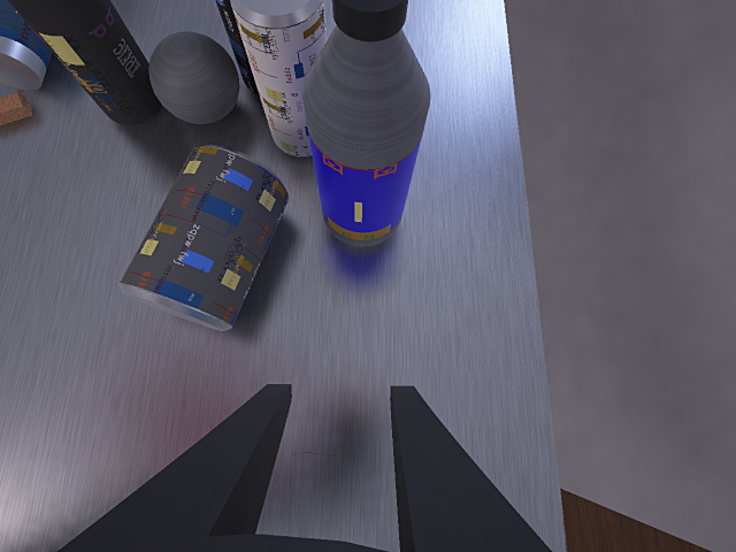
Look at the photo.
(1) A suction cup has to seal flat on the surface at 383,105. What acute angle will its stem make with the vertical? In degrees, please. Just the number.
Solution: 63
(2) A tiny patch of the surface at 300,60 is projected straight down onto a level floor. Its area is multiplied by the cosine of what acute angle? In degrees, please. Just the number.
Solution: 90
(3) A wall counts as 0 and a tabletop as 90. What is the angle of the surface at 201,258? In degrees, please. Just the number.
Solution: 65
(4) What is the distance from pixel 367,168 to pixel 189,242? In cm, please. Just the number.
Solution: 11.7
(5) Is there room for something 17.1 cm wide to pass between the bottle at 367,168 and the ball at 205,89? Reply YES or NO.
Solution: NO
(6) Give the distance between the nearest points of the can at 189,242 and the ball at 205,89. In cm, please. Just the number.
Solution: 4.5
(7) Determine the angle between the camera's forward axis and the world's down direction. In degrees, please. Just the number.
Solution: 17
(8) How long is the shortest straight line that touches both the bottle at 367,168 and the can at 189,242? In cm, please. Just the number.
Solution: 2.2
